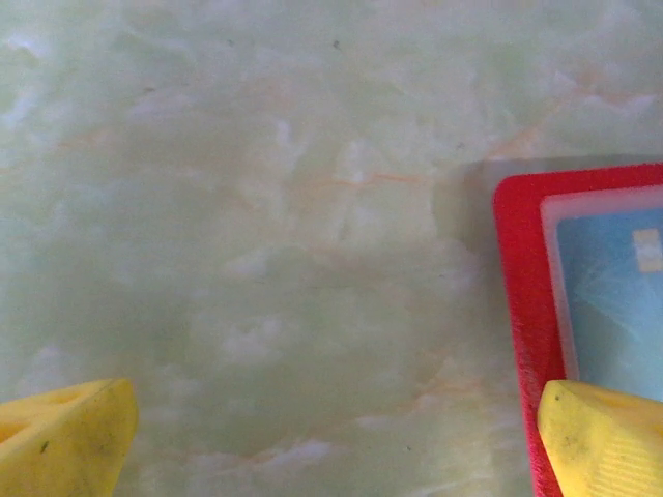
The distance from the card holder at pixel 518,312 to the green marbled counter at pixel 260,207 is 2.8 in.
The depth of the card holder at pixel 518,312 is 4.0 in.
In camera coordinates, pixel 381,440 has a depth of 4.0 in.
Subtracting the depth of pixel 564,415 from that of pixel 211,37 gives 1.0 in.
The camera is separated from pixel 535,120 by 4.5 in.
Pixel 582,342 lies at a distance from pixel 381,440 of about 2.3 in.
